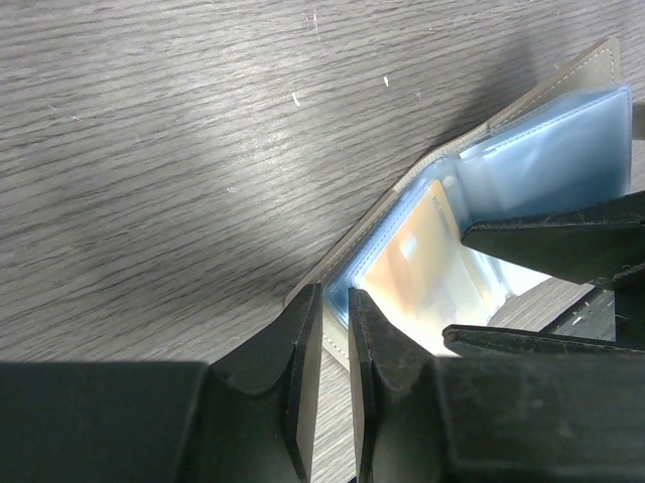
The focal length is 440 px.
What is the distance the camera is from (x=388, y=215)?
159mm

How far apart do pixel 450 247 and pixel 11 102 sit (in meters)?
0.149

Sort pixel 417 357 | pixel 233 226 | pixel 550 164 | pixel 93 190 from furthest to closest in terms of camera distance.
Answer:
1. pixel 550 164
2. pixel 233 226
3. pixel 93 190
4. pixel 417 357

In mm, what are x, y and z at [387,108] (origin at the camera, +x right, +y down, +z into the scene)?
(22, -45, 148)

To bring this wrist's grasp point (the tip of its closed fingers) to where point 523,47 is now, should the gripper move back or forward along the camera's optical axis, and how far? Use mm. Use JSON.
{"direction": "forward", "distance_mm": 26}

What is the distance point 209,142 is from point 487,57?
4.51 inches

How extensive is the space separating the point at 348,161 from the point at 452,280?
75 mm

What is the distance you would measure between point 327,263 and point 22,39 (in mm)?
102

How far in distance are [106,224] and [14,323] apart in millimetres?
32

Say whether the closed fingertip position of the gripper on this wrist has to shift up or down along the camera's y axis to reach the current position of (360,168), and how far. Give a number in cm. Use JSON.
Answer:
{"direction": "up", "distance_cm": 4.4}

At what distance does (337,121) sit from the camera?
13.8 centimetres

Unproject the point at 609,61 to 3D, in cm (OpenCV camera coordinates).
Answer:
(11.4, -7.1, 16.7)

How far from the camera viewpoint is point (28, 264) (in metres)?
0.105

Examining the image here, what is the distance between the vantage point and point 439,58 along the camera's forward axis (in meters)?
0.153

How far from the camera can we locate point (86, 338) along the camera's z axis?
0.386ft

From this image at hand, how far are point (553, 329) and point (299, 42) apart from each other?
249 mm

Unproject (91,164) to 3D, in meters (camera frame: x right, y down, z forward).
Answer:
(-0.055, -0.018, 0.106)

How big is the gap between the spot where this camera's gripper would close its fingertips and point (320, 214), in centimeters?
2.8

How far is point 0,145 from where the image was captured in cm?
9.5

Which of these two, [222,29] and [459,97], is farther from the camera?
[459,97]

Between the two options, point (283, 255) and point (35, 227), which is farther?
point (283, 255)

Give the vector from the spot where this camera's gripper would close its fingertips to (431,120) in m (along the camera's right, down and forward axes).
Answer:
(0.038, -0.064, 0.011)

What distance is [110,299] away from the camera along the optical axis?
11.8 centimetres

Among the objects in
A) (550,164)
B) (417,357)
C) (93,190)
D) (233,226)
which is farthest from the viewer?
(550,164)

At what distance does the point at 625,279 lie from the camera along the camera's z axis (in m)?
0.177

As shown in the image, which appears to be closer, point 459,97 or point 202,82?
point 202,82

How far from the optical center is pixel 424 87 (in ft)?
0.503
